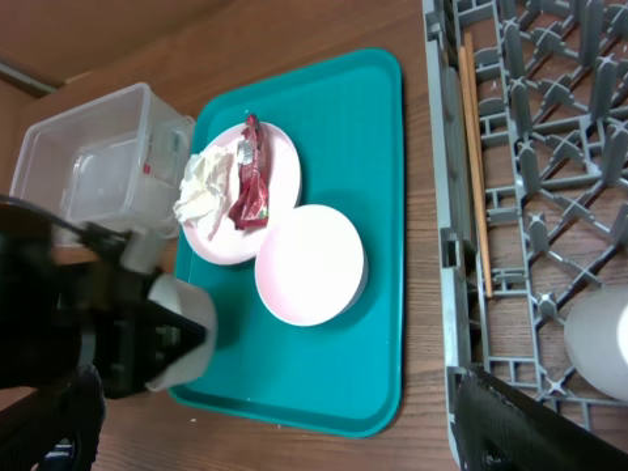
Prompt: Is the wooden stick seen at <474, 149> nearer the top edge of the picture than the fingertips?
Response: yes

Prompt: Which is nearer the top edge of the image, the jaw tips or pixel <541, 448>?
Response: the jaw tips

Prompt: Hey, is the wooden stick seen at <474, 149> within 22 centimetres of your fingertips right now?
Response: no

